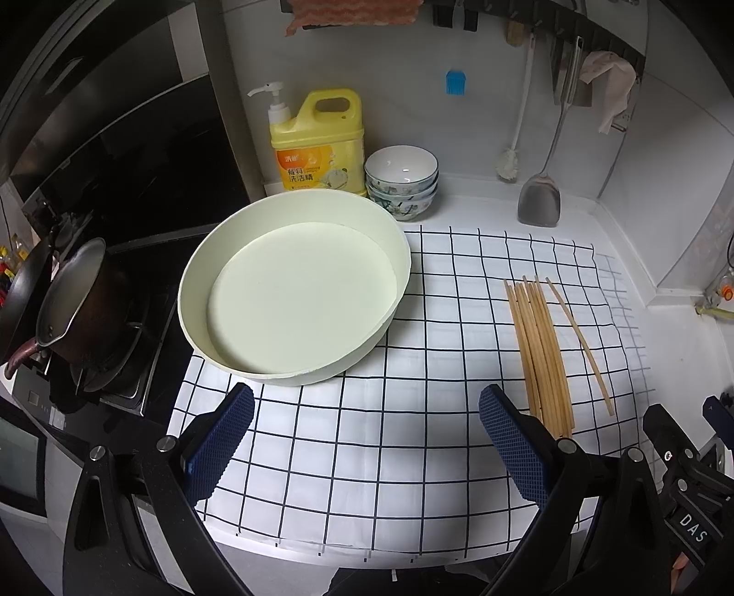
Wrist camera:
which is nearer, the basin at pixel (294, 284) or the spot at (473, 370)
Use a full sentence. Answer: In the depth comparison of the basin at pixel (294, 284) and the spot at (473, 370), the closer one is the spot at (473, 370).
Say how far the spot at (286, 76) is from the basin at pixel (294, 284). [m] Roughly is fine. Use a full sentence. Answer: A straight line from the spot at (286, 76) to the basin at pixel (294, 284) would be 0.34 m long.
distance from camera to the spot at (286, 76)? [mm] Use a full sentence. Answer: Relative to the camera, the spot at (286, 76) sits at a depth of 326 mm.
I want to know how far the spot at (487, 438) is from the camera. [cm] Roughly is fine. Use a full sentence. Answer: From the viewpoint of this photo, the spot at (487, 438) is 26 cm away.
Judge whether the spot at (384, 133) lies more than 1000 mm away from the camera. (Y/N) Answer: N.
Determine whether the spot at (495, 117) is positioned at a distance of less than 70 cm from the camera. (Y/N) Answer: Y.
